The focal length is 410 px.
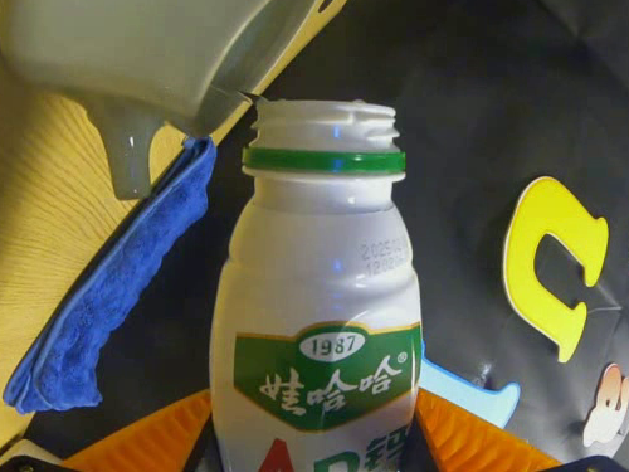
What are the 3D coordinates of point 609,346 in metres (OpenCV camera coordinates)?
(0.668, 0.294, 0.699)

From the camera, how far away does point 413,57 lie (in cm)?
57.6

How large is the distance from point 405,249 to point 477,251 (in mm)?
536

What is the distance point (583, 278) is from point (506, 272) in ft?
0.80

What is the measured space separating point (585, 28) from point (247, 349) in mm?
885

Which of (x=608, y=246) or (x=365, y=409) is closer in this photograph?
(x=365, y=409)

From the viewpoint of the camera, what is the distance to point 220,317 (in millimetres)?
94

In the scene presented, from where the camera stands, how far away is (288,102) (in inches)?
3.35

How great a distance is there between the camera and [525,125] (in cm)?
61.7

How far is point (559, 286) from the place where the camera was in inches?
24.80

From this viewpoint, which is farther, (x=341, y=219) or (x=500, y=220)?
(x=500, y=220)

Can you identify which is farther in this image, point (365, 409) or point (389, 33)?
point (389, 33)

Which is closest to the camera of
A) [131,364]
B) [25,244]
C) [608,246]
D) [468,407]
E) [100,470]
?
[100,470]

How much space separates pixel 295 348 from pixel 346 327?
0.040ft

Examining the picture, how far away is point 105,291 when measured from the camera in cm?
33.9

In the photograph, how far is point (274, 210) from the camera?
8.9cm

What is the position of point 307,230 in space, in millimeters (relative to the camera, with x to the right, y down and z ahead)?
(-1, -1, 86)

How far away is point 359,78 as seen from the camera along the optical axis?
0.58 metres

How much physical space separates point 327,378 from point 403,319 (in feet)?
0.08

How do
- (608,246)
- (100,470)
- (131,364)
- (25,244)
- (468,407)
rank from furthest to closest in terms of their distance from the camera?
(608,246)
(468,407)
(131,364)
(25,244)
(100,470)

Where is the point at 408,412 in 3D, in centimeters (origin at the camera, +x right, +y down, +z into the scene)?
(2.7, 5.7, 10.2)

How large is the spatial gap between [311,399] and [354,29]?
0.63 m

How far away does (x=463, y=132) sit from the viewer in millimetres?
613
